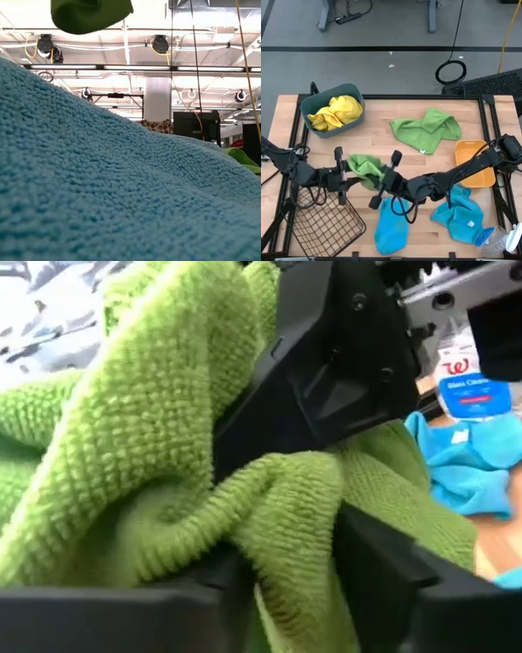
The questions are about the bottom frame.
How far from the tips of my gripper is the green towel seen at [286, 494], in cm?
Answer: 3.1
